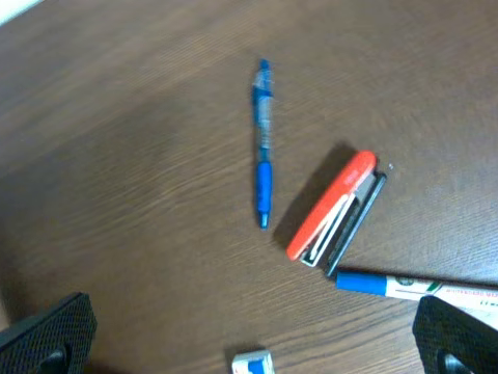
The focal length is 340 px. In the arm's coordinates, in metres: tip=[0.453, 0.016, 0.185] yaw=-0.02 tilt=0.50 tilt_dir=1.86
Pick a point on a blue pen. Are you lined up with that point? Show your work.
Blue pen: pixel (261, 95)
Where the gripper would land: (293, 240)
Error right in the image ≈ -0.027 m
Error up in the image ≈ 0.120 m
Image right, in the arm's axes = (cos(yaw), sin(yaw)) = (cos(-0.02), sin(-0.02)) = (1.000, -0.020)
Image up, in the arm's axes = (-sin(yaw), cos(yaw)) = (0.020, 1.000)
Move = error right * image right + error up * image up = -0.027 * (1.000, -0.020) + 0.120 * (0.020, 1.000) = (-0.025, 0.121) m
Goal = tip + move = (0.453, 0.016) + (-0.025, 0.121) = (0.428, 0.137) m
Distance to move = sqrt((-0.025)^2 + 0.121^2) = 0.124 m
Lined up (within 0.02 m)? 0.124 >= 0.02, so no
